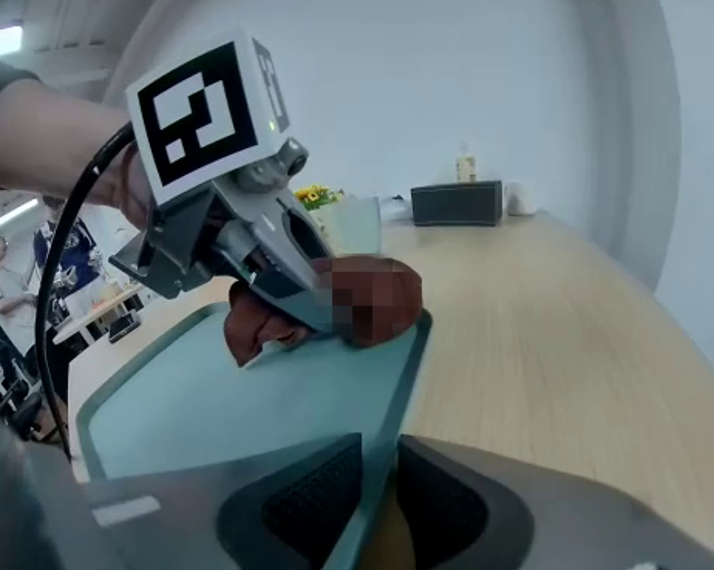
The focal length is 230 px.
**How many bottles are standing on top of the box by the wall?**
There is one bottle on top of the box.

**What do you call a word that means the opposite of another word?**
An antonym

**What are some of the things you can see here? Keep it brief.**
Tray, table, gripper, reddish-brown item, dark box, bottle, yellow flowers

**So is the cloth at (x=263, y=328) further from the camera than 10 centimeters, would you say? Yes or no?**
yes

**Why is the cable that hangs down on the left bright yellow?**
The cable hanging down on the left is actually black, not yellow.

